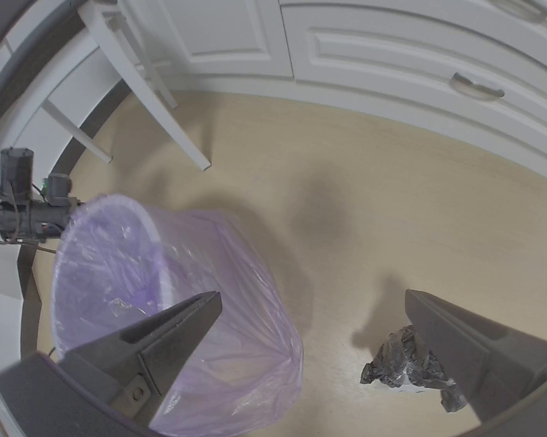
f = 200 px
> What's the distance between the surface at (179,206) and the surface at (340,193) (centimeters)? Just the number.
37.4
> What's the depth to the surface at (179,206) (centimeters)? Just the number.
47.1
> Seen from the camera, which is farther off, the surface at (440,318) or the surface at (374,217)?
surface at (374,217)
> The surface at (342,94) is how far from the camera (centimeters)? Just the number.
40.4
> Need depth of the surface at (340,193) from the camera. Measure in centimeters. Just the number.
37.7
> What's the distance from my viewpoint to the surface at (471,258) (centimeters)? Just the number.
26.1
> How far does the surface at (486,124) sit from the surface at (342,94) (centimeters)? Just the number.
34.4
